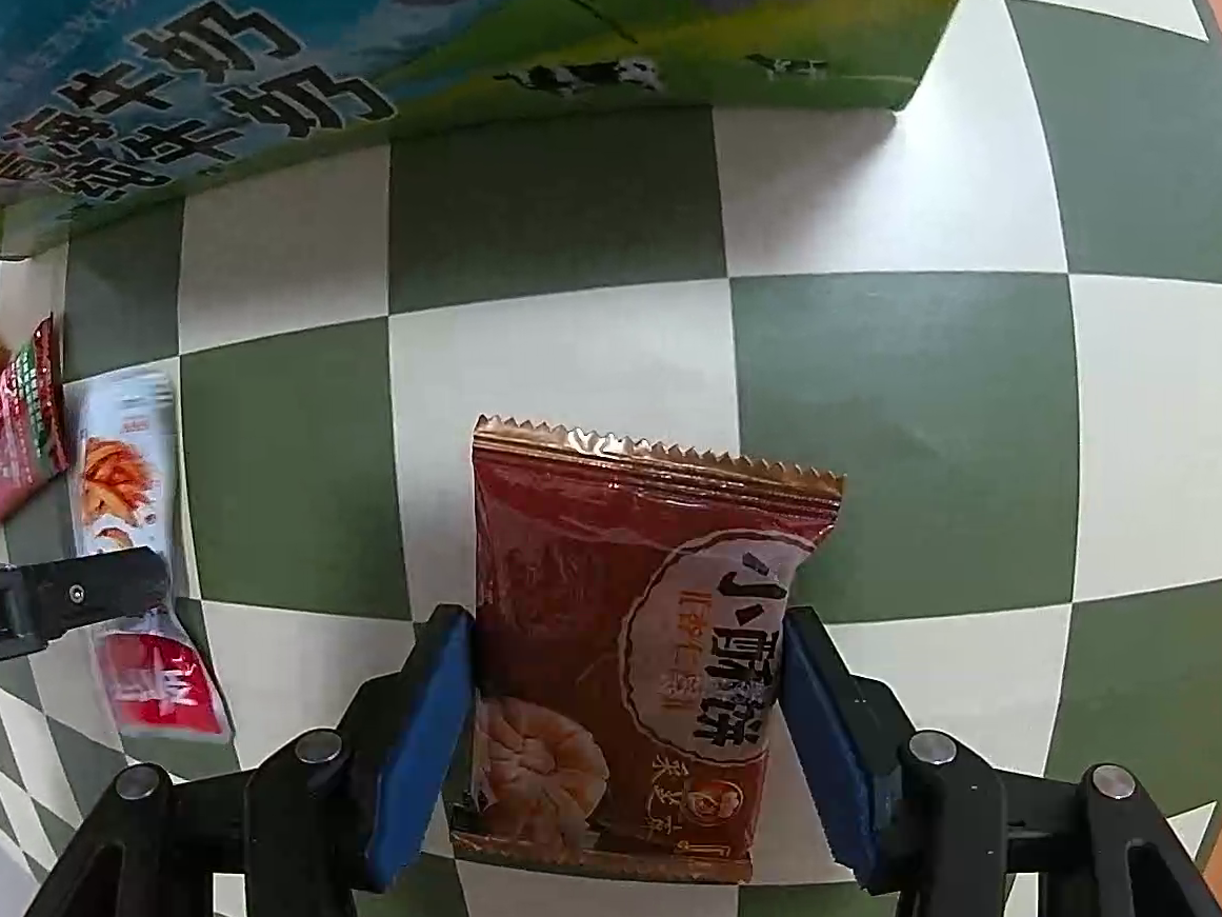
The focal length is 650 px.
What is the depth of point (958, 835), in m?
0.056
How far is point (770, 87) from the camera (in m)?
0.115
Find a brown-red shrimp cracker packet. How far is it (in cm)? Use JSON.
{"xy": [636, 572], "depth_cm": 10.4}
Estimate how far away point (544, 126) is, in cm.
13.8
